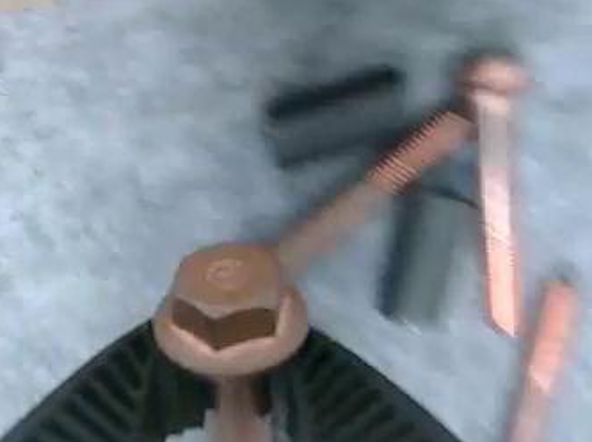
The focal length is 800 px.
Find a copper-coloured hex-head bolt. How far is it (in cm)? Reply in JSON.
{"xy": [495, 78], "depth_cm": 19.4}
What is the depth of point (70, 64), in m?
0.198
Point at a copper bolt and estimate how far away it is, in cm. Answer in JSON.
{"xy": [546, 350], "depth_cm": 21.8}
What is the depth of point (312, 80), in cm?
20.5
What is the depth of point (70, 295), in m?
0.209
